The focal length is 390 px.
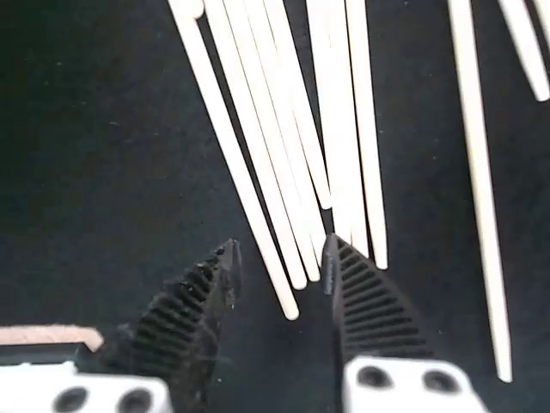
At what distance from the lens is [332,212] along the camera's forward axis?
0.14 meters

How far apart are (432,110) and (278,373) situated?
0.12 metres

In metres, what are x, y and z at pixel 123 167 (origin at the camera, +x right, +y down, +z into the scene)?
(-0.050, -0.011, 0.132)

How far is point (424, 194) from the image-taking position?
0.488 feet

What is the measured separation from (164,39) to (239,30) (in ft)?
0.08

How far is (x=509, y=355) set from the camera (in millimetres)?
176

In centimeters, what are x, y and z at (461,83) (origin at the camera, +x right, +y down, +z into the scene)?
(6.6, -4.1, 13.6)

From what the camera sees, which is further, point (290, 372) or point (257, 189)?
point (290, 372)

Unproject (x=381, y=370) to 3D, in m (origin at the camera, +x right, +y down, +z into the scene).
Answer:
(0.022, 0.033, 0.077)

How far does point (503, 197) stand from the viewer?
0.15 meters

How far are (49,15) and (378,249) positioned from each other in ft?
0.44

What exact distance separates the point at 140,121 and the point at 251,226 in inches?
2.06

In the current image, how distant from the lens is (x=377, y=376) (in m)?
0.08

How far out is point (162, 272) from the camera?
0.15 meters

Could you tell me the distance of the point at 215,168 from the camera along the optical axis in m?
0.14

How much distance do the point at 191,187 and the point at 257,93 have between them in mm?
39

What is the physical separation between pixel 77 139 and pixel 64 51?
27 millimetres

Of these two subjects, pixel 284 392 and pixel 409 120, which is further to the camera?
pixel 284 392

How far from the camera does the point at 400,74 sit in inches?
5.23

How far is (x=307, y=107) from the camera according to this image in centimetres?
13.2

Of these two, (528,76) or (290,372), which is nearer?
(528,76)
